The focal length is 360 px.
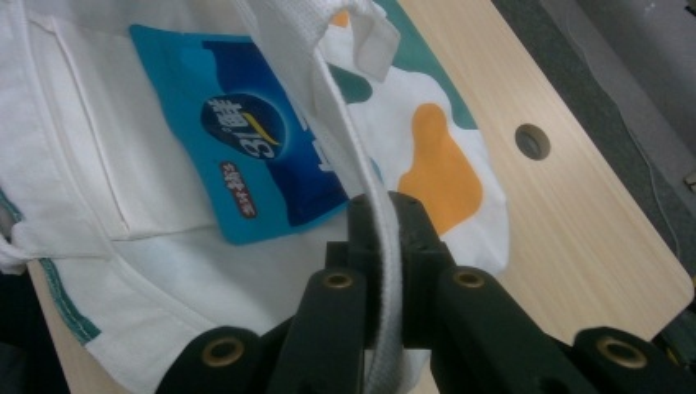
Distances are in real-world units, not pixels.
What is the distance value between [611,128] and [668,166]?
30.3 centimetres

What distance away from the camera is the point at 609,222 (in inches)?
17.09

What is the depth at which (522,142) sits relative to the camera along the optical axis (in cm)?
44.5

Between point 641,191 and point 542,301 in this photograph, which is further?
point 641,191

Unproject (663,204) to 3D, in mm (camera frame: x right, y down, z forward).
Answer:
(1330, 32, 1488)

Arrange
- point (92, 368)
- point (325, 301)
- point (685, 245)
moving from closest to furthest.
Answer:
point (325, 301) → point (92, 368) → point (685, 245)

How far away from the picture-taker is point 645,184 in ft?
4.921

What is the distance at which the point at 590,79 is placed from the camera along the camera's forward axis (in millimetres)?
1620

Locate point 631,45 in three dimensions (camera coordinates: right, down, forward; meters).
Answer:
(1.413, -0.755, 1.763)

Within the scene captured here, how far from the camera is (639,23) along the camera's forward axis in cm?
183.8

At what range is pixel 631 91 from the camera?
165.6 centimetres

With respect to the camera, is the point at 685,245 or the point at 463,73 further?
the point at 685,245

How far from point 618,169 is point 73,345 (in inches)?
72.10

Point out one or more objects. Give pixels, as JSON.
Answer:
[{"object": "strap", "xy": [389, 312]}]

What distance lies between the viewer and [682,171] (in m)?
1.562

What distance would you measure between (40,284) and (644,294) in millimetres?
606

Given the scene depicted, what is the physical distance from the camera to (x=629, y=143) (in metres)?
1.548

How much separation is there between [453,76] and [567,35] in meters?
1.652
